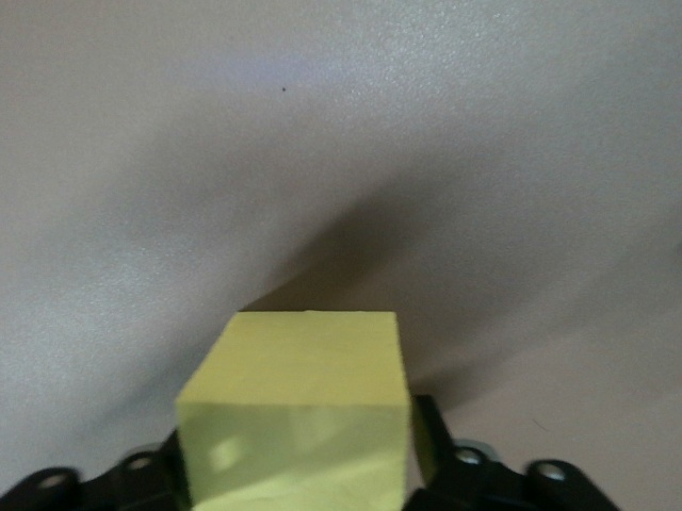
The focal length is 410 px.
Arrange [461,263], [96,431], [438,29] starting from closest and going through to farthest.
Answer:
[438,29], [461,263], [96,431]

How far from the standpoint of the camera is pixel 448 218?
0.495 feet

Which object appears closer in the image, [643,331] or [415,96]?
[415,96]

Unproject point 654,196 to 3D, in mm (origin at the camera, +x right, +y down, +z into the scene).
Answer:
(111, -22, 145)

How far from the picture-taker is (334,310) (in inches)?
6.44

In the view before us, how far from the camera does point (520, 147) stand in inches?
5.61

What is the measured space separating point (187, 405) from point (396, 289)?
84 mm

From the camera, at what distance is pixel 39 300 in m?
0.167

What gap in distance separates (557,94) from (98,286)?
0.605ft

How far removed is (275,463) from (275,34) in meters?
0.132

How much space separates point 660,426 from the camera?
0.173m

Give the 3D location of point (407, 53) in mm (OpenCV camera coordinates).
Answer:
(21, -67, 135)

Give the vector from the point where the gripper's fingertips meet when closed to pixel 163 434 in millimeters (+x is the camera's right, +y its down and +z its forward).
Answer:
(-70, 20, 20)

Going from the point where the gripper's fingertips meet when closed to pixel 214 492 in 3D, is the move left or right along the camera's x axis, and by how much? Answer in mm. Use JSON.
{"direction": "left", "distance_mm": 26}

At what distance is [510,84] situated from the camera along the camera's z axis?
5.38 inches

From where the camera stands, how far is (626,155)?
142 mm

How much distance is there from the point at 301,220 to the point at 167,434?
0.384 ft

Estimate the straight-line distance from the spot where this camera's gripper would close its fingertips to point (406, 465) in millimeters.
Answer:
55

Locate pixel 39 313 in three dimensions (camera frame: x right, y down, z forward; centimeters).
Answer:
(-12.5, 2.3, 16.8)

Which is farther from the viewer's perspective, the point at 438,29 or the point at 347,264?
the point at 347,264

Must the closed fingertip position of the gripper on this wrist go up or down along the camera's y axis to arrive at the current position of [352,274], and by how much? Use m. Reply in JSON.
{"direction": "up", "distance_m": 0.053}

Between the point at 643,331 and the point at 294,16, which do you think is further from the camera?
the point at 643,331

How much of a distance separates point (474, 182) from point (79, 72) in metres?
0.143

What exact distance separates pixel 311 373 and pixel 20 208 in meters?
0.130

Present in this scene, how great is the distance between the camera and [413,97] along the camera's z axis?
0.139 meters

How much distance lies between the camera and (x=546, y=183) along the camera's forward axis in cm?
14.6

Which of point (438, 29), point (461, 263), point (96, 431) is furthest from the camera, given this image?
point (96, 431)
